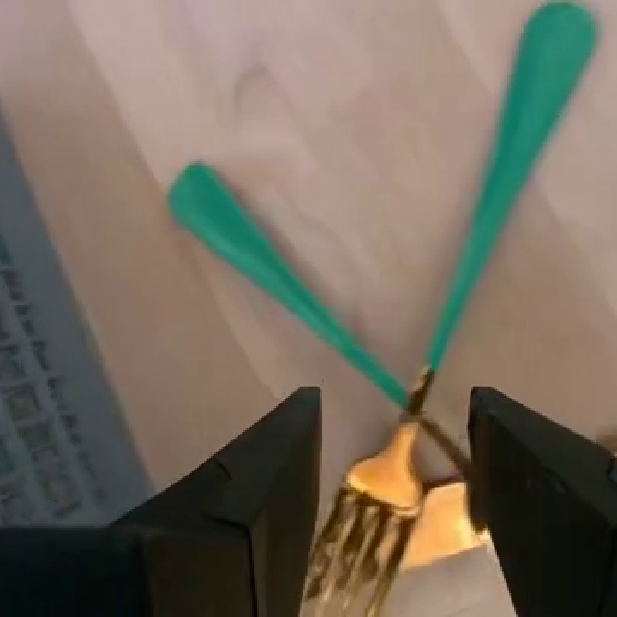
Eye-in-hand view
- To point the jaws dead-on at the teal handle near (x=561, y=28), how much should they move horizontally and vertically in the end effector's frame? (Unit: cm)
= 3.8 to the right / 7.4 up
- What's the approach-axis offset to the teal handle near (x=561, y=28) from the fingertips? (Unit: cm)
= 4.8
